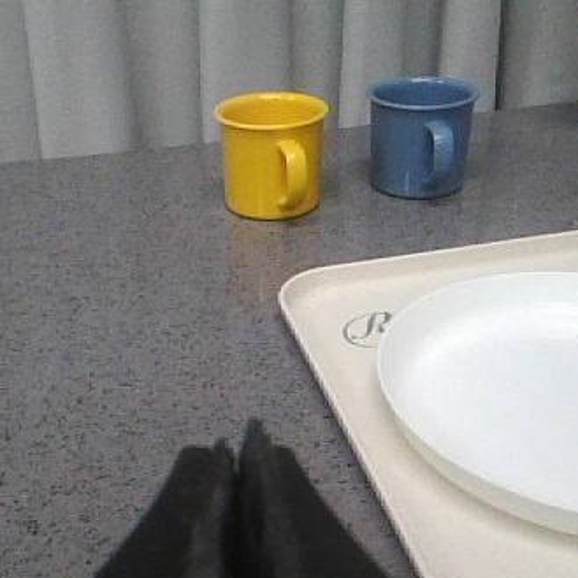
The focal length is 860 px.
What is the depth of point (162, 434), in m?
0.384
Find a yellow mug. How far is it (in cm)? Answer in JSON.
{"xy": [271, 127], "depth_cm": 54.9}
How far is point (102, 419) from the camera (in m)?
0.396
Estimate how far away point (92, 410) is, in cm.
40.2
